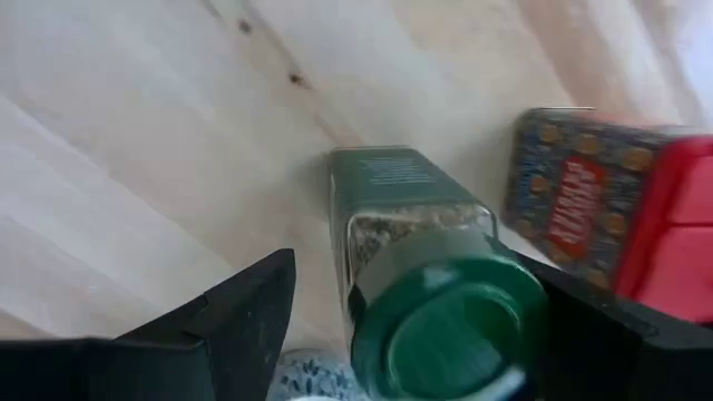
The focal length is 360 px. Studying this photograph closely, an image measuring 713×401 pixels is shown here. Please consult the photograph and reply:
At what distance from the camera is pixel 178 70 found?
0.143 meters

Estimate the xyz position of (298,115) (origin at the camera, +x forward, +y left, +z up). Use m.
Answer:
(0.157, 0.029, 0.038)

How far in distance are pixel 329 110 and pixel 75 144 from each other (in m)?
0.106

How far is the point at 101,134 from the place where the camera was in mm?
147

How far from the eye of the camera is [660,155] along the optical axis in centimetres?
10.7

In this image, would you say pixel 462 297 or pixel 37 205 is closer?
pixel 462 297

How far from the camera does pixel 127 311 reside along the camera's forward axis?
0.582ft

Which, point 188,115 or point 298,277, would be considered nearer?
point 188,115

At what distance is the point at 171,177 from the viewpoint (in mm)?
158

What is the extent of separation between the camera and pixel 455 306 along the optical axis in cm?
6.8

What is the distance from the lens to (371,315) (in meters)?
0.068

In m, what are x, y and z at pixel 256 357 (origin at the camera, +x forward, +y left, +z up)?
(0.077, 0.023, -0.033)

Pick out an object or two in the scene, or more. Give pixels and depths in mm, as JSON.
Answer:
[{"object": "green-lidded jar", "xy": [429, 280], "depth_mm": 66}]

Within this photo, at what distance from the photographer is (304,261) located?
0.183m

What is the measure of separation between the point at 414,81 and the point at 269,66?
0.063 m

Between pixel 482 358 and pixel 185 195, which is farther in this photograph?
pixel 185 195

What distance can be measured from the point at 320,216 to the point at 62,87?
0.115 m
